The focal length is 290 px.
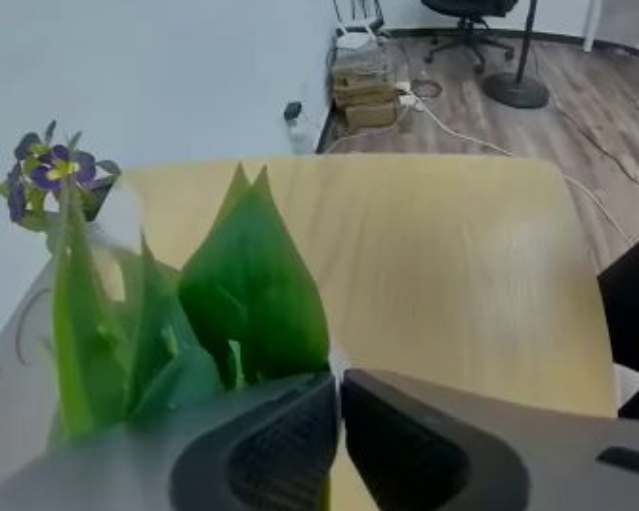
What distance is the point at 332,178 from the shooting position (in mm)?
310

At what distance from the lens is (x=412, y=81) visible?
1597mm

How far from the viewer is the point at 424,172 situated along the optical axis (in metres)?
0.28

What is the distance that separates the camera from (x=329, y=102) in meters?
1.47

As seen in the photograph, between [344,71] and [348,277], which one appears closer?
[348,277]

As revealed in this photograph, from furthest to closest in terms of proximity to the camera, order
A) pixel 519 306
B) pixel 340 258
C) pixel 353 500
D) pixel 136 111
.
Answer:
1. pixel 136 111
2. pixel 340 258
3. pixel 519 306
4. pixel 353 500

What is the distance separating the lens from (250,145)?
2.674ft

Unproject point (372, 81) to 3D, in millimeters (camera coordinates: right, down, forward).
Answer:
(269, -903, 1314)

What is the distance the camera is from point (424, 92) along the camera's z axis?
151.2 cm

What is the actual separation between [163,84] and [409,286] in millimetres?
583

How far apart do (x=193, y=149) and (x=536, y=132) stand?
5.171 ft

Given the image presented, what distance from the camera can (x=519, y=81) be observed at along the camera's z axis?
1.32m

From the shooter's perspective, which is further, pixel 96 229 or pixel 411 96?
pixel 411 96

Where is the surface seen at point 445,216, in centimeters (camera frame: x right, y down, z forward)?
(11.8, -3.6, 25.4)

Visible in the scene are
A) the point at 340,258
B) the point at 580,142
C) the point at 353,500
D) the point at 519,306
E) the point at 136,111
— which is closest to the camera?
the point at 353,500

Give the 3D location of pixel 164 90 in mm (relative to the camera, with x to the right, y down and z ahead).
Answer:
(-313, -322, 485)

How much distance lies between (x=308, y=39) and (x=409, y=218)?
1257 millimetres

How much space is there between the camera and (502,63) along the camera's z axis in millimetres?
1526

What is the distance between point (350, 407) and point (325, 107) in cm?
157.1

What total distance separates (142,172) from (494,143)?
4.760 ft

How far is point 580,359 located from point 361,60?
5.192 ft

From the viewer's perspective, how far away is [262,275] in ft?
0.34

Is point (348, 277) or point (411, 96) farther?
point (411, 96)
